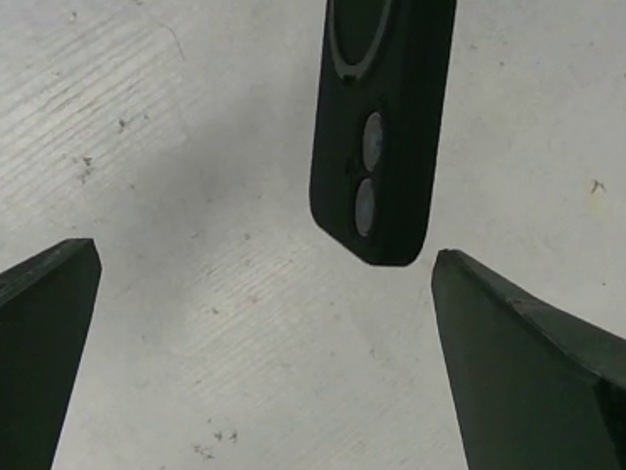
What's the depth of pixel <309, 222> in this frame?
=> About 0.327m from the camera.
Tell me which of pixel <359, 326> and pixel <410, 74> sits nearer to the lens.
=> pixel <410, 74>
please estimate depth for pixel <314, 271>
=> Roughly 0.331m from the viewpoint.
